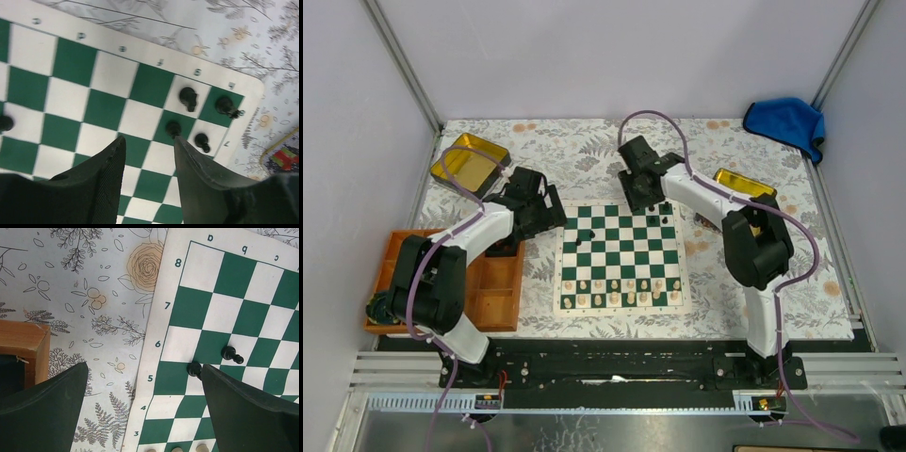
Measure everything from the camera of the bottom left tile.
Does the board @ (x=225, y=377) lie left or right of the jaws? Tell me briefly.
The board @ (x=225, y=377) lies to the gripper's right.
